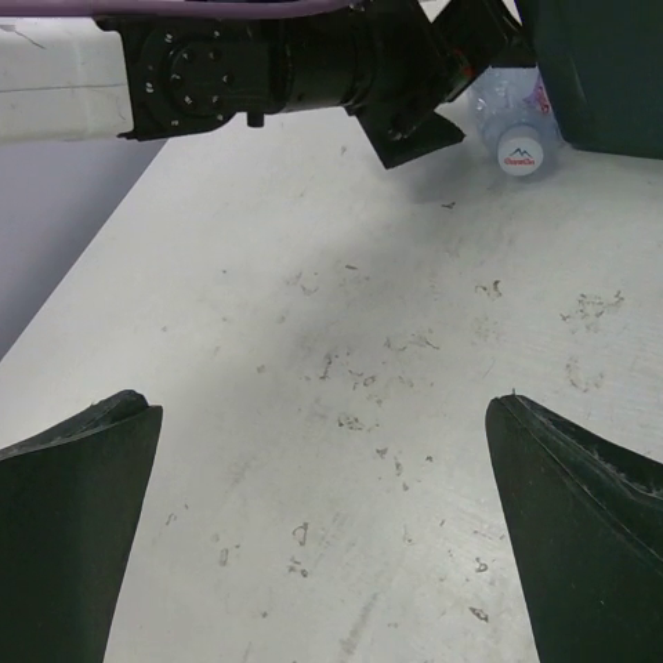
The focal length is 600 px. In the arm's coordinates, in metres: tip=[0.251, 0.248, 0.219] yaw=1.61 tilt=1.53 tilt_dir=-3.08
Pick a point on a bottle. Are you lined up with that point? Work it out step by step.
Bottle: at (506, 93)
Going straight down, the gripper lands at: (525, 594)
Gap right in the picture ≈ 0.064 m (measured parallel to the ground, though from here the point appears left of the landing spot)
Gap up in the picture ≈ 0.368 m
Picture right, in the arm's axes = (cos(yaw), sin(yaw)) = (cos(1.61), sin(1.61)) = (-0.039, 0.999)
Picture up, in the arm's axes = (-sin(yaw), cos(yaw)) = (-0.999, -0.039)
Move = gap right × picture right + gap up × picture up = 0.064 × (-0.039, 0.999) + 0.368 × (-0.999, -0.039) = (-0.370, 0.050) m
Target = tip + move = (0.251, 0.248) + (-0.370, 0.050) = (-0.119, 0.298) m
Distance to move = √((-0.370)² + 0.050²) = 0.373 m
Lined up (within 0.02 m)? 0.373 ≥ 0.02, so no
